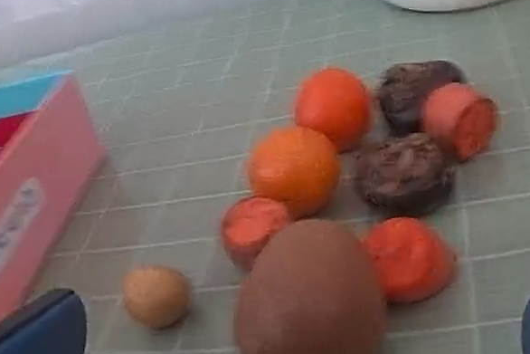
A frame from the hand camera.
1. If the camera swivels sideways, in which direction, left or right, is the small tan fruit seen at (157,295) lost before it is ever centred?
right
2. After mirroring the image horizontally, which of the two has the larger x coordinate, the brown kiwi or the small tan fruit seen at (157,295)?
the small tan fruit
